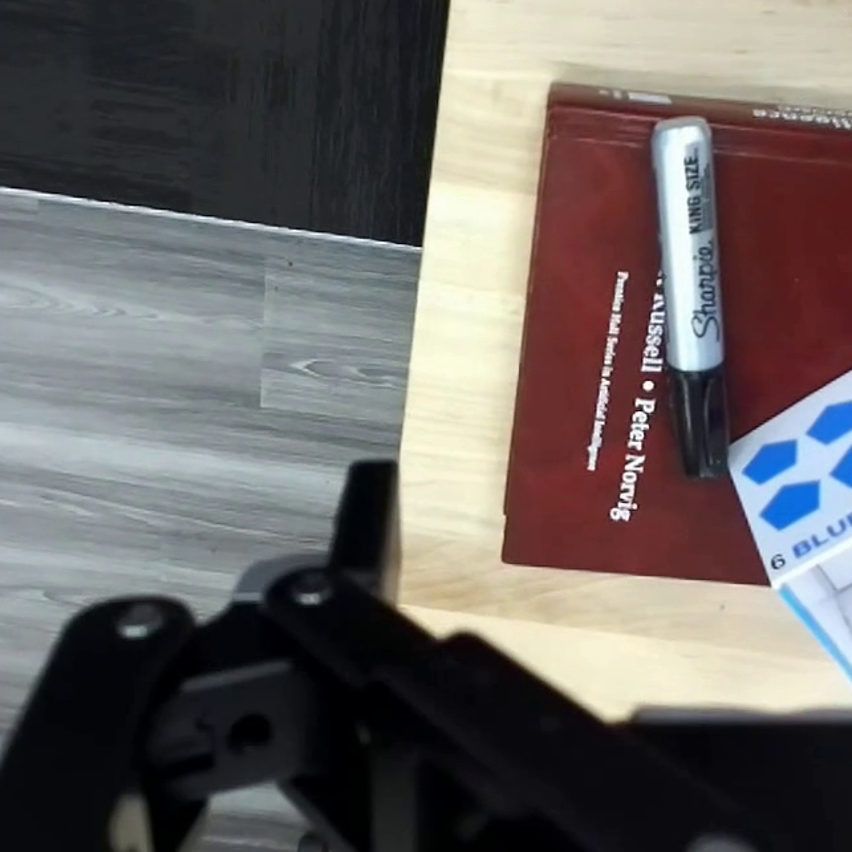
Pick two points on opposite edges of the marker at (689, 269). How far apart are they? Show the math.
Actual size ≈ 14.0 cm
Edge pixels: (679, 117), (704, 478)
Size in pixels = √((704 - 679)² + (478 - 117)²) = 362 px
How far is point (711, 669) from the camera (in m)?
0.50
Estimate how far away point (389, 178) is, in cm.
125.0
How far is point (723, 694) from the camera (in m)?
0.51
